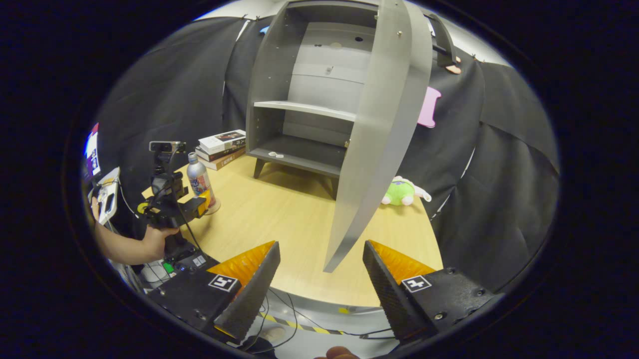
Question: Estimate how far from the lens the cabinet at (304, 124) is. Use meters.
Answer: 0.646

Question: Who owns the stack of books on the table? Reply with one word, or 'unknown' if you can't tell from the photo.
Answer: Unknown

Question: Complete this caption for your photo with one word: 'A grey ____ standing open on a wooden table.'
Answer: Cabinet

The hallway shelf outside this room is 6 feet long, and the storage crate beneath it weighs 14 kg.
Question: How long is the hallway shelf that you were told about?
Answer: The hallway shelf is 6 feet long.

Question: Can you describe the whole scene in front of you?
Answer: A grey cabinet with its door open stands on a light wooden table, with books, a bottle and a green and white plush toy around it. Black curtains hang behind the table, and a person's hand is holding a dark device on the left. My two gripper fingers, with orange parts, reach in from the bottom.

